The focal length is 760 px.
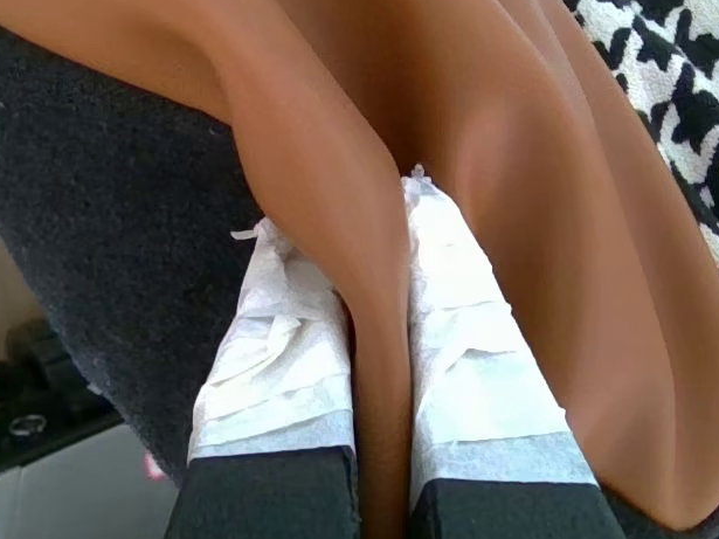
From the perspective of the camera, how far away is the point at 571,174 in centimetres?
12.0

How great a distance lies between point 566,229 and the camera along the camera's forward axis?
0.123 meters

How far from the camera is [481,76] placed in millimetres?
119

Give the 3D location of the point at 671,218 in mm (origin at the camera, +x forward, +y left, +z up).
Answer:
(148, -57, 10)

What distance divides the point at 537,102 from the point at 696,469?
7.5 centimetres

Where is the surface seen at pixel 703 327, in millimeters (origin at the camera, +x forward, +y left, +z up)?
(146, -62, -10)

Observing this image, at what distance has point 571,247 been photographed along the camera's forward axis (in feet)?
0.404

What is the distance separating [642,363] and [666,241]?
0.027 m

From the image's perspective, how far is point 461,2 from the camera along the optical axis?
11.9 centimetres

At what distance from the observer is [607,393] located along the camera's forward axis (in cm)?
12.7

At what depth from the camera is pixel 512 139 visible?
11.9 cm

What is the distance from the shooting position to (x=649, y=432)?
135 mm

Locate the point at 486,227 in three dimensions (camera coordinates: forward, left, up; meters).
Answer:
(0.124, -0.020, 0.007)

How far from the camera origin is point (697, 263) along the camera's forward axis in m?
0.147
